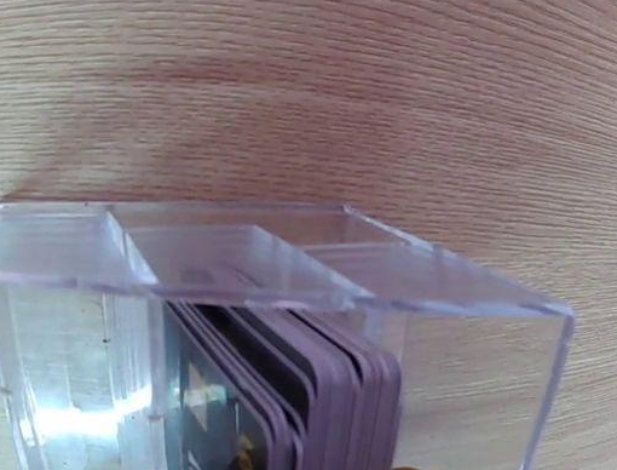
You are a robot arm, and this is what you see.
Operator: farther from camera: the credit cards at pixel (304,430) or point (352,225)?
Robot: point (352,225)
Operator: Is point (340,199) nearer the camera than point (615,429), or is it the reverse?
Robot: point (340,199)
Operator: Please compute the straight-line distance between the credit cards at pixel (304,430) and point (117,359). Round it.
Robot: 8 centimeters
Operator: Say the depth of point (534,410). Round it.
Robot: 16 centimeters
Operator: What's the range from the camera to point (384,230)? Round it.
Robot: 13 centimeters
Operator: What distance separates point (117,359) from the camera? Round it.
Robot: 12 centimeters
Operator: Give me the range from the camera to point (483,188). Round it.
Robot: 13 centimeters
